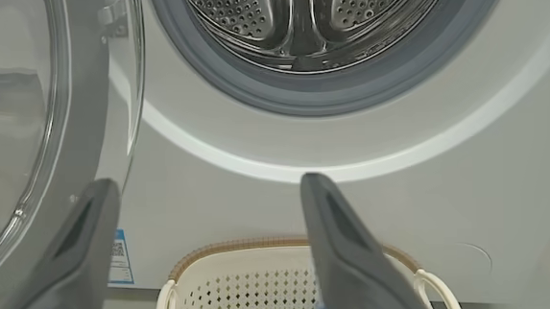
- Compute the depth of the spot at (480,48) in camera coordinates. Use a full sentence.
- The z-distance from the camera to the spot at (480,48) is 0.494 meters.
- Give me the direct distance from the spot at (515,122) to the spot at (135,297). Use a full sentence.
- The spot at (515,122) and the spot at (135,297) are 0.524 meters apart.
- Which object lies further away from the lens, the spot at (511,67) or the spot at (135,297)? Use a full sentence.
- As for the spot at (511,67) and the spot at (135,297), the farther away is the spot at (135,297).
